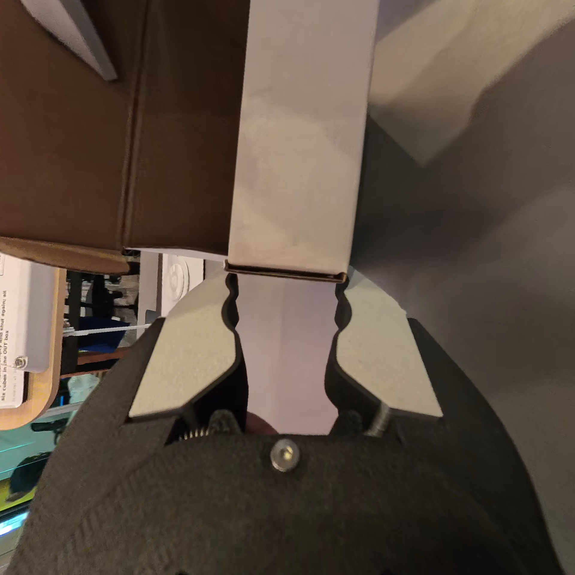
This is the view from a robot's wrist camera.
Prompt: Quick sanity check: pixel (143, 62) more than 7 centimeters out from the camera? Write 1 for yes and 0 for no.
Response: 1

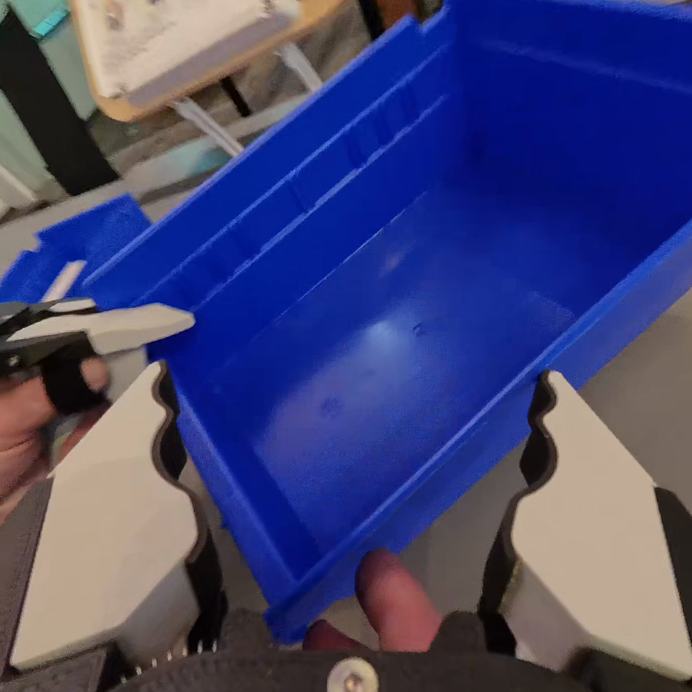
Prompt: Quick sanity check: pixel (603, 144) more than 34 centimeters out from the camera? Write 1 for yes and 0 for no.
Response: 0

